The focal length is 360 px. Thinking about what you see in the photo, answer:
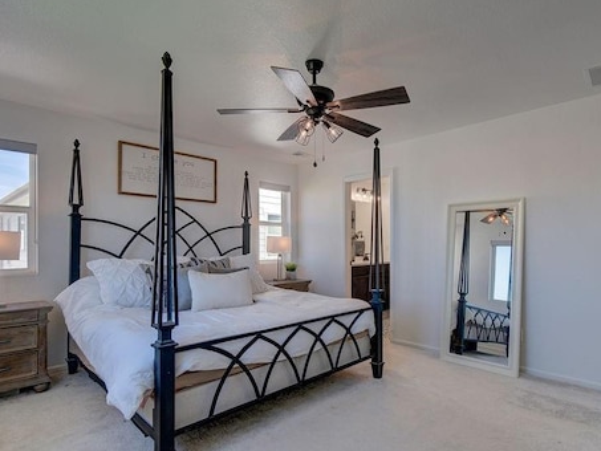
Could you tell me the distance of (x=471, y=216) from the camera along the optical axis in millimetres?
3823

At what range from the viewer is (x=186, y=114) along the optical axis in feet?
12.3

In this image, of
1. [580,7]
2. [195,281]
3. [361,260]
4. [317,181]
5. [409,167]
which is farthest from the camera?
[361,260]

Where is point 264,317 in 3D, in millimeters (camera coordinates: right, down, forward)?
(-262, 702, 2701)

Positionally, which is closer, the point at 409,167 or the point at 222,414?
the point at 222,414

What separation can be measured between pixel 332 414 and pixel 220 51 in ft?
8.77

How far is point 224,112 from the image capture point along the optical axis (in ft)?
8.75

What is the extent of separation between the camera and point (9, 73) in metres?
3.00

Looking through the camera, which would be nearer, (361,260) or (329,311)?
(329,311)

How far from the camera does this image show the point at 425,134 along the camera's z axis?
422 cm

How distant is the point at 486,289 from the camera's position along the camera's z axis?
3.62 meters

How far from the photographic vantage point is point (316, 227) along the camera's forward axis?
5558 millimetres

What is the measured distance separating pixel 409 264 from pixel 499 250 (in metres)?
1.09

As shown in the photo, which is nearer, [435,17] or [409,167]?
[435,17]

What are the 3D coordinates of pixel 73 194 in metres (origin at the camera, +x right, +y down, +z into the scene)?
(-2.23, -0.29, 3.77)

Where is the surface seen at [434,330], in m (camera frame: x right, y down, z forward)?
(1.59, 1.26, 4.07)

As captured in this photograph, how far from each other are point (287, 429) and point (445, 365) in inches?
79.4

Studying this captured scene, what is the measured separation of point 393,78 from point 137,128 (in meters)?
2.90

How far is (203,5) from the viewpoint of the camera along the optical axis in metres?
2.08

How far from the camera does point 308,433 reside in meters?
2.32

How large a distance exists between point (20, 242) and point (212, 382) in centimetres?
219

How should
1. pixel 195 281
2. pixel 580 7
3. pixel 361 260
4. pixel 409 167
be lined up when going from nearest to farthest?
pixel 580 7
pixel 195 281
pixel 409 167
pixel 361 260

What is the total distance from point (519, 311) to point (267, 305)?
244cm
